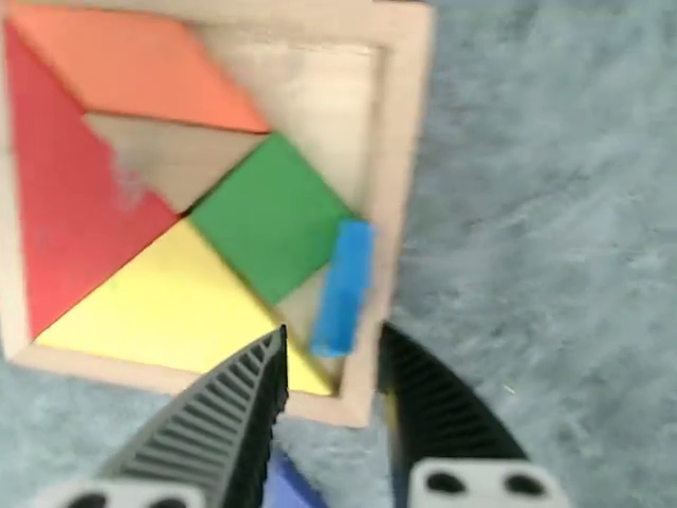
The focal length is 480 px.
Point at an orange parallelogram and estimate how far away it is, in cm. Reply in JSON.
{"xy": [127, 64], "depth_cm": 12.7}
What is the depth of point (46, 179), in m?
0.144
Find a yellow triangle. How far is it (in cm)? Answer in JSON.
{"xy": [168, 306], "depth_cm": 15.2}
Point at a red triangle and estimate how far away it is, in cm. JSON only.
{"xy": [58, 201], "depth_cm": 14.6}
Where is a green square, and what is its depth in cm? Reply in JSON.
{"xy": [269, 218], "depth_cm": 13.8}
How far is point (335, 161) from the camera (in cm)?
13.2
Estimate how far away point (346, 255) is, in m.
0.134
